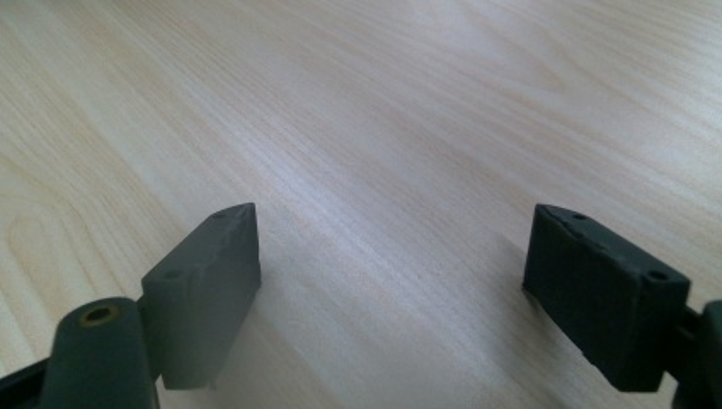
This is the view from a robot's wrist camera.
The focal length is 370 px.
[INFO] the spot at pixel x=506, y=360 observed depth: 0.09 meters.
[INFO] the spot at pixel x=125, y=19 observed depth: 0.16 meters.
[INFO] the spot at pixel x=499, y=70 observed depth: 0.14 meters.
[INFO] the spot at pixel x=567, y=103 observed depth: 0.14 meters.
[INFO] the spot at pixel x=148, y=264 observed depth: 0.11 meters.
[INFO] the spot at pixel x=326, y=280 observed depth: 0.10 meters.
